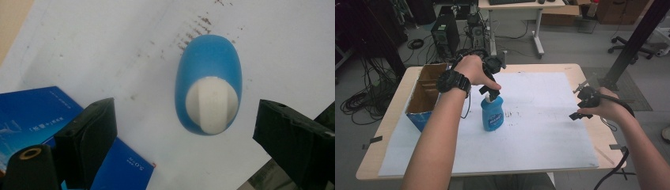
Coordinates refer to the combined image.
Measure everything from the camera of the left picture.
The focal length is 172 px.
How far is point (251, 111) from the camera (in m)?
0.290
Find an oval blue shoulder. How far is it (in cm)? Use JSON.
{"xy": [209, 58], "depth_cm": 12.4}
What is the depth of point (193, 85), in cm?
11.4
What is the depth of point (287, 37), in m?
0.265
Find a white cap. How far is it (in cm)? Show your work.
Position in the image: (212, 104)
Endpoints: (194, 122), (229, 84)
Apparent size = √((229 − 194)² + (122 − 84)²) = 52 px
Actual size ≈ 3.2 cm
Distance from the camera = focal length × actual size / apparent size = 172 × 3.2 / 52 = 10.6 cm
